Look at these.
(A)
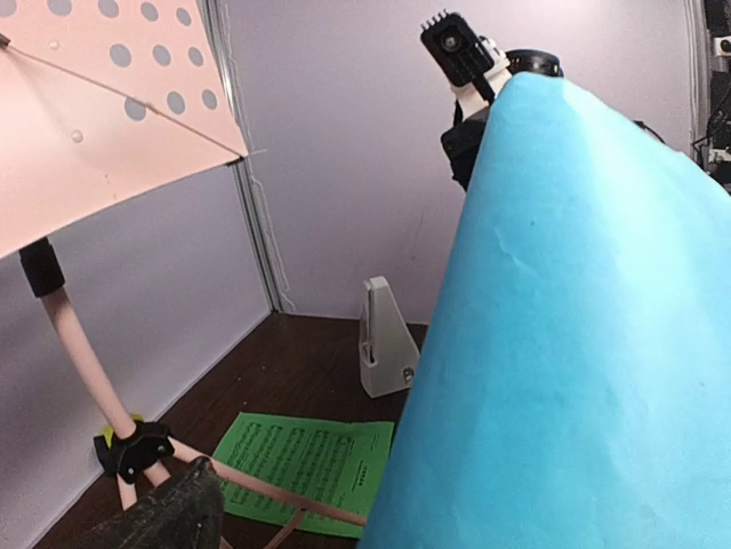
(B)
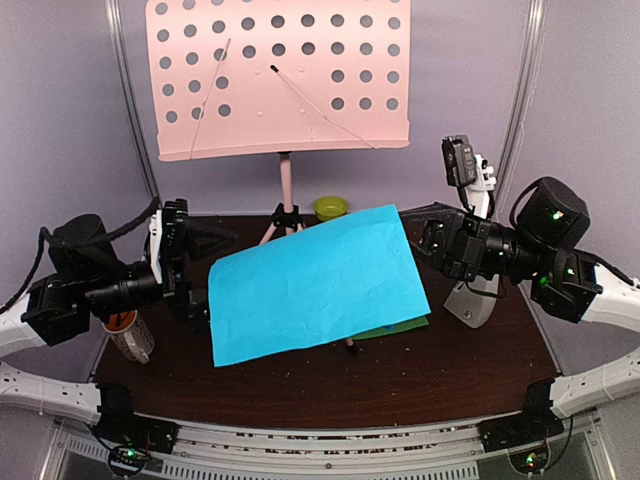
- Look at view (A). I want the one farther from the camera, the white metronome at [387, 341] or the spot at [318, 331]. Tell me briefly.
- The more distant is the spot at [318, 331].
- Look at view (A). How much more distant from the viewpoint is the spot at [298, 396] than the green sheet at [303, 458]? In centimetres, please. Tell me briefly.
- The spot at [298, 396] is 14.1 centimetres farther back.
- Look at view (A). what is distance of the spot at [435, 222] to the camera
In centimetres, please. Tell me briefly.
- It's 80.9 centimetres away.
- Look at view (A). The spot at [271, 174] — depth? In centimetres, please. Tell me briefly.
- 90.6 centimetres from the camera.
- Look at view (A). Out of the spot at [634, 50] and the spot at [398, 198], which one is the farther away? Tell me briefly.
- Looks like the spot at [398, 198].
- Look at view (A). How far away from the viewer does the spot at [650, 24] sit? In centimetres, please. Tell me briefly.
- Around 45.7 centimetres.
